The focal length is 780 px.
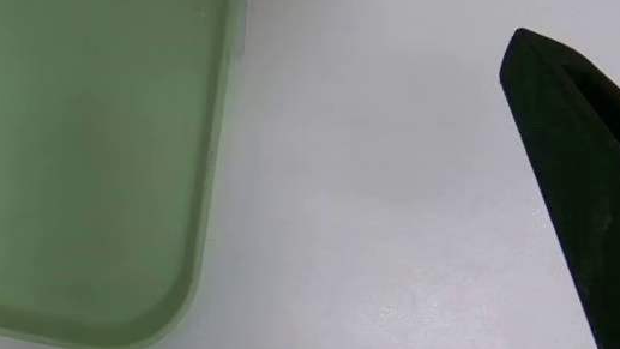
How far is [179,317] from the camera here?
0.28 meters

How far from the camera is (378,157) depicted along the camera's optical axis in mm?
285

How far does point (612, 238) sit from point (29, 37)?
228 mm

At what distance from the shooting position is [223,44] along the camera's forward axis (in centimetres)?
27.6

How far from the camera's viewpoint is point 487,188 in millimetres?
289

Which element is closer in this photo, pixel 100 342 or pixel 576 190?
pixel 576 190

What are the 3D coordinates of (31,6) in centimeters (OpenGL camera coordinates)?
(-10.2, 6.2, -27.1)

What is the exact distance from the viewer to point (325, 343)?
29.1 cm

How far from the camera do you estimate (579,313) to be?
0.966 ft

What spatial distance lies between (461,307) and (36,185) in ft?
0.51

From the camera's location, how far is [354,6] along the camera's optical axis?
0.28 meters

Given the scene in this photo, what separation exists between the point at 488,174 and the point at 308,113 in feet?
0.21

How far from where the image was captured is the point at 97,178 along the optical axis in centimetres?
27.9

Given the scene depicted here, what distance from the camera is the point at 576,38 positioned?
0.28 meters

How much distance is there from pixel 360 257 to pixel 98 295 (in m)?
0.10

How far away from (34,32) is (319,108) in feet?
0.35

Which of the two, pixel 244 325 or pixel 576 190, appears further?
pixel 244 325

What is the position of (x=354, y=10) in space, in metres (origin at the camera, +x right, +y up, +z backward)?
(0.015, 0.058, -0.280)

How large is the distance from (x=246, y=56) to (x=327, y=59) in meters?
0.03

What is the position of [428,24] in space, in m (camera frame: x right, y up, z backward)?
(0.040, 0.053, -0.282)

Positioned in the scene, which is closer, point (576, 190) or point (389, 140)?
point (576, 190)
